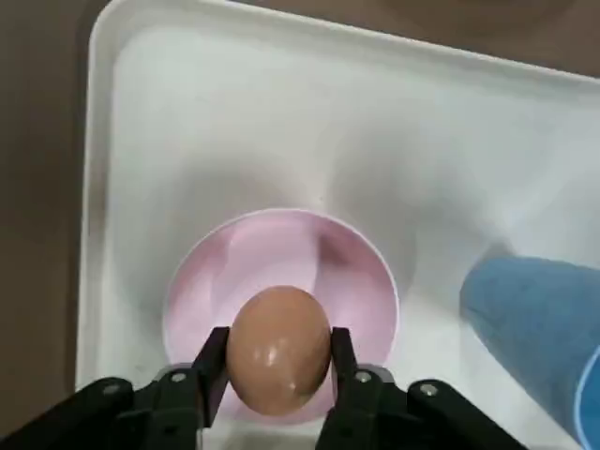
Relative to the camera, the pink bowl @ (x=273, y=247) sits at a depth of 21.9 cm.
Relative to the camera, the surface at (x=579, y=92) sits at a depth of 22.6 cm.
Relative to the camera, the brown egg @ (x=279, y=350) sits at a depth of 12.9 cm.
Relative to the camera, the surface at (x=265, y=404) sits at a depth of 12.9 cm.
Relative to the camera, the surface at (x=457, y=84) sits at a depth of 21.7 cm.
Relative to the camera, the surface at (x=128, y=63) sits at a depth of 19.3 cm.
